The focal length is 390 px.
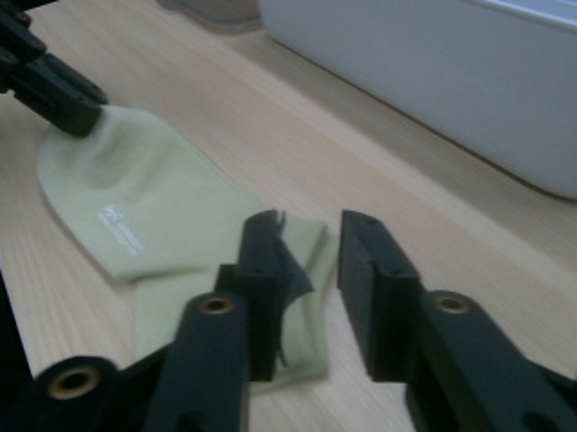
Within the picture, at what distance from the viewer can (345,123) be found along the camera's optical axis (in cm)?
25.4

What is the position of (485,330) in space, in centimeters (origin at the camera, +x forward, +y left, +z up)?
(6.3, -3.1, -1.8)

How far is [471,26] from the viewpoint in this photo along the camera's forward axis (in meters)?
0.176

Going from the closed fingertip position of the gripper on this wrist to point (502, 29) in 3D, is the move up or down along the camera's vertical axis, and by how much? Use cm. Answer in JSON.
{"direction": "up", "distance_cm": 8.4}

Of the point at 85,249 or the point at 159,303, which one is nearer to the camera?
the point at 159,303

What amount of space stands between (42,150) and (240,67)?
157 mm

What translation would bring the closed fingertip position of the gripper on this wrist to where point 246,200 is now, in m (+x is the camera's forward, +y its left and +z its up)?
(0.102, 0.028, 0.015)

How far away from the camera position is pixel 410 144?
0.772 ft

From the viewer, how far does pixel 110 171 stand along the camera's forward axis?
0.226 metres

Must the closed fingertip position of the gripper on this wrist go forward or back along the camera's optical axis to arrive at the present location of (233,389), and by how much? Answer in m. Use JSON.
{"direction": "back", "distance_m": 0.063}

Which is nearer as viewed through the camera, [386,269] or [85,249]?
[386,269]

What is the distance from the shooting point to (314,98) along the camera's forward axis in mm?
276

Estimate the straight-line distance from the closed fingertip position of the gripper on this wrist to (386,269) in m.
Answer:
0.040

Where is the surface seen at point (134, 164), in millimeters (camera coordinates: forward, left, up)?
(228, 91, 30)

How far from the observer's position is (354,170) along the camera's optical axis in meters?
0.225

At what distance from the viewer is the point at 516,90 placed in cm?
17.8

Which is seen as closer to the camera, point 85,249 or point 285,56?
point 85,249

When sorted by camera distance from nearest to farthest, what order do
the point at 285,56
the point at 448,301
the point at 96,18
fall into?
the point at 448,301, the point at 285,56, the point at 96,18

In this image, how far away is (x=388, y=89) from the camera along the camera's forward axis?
0.246 meters

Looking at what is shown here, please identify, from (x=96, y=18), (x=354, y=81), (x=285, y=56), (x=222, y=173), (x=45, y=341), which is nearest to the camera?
(x=45, y=341)

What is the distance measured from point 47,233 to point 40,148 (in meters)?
0.068

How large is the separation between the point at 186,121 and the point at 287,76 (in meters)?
0.086

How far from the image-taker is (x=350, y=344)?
158mm

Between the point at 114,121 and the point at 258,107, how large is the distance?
0.316ft

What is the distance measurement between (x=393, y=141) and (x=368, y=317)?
18.0 centimetres

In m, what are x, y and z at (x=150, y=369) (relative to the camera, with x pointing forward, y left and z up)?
(0.062, 0.022, -0.025)

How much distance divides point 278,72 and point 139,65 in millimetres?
122
